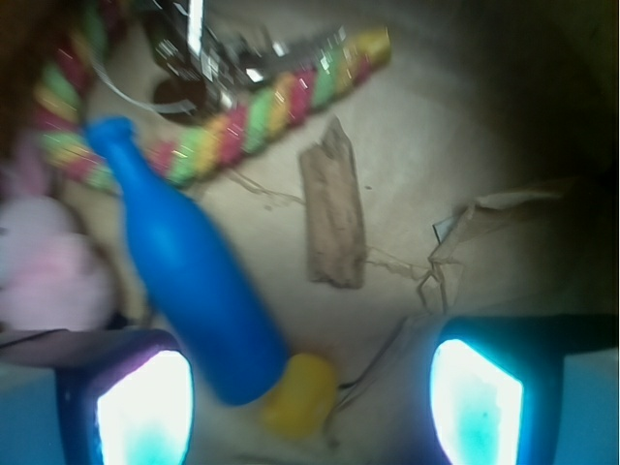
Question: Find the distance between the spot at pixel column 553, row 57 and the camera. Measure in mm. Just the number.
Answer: 101

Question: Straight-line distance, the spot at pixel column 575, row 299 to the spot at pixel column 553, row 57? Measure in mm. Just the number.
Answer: 93

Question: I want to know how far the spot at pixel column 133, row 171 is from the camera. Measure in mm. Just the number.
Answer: 107

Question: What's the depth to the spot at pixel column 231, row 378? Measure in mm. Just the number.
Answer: 110

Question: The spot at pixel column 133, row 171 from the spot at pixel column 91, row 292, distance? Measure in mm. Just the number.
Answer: 48

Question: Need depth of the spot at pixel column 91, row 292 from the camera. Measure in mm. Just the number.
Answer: 116

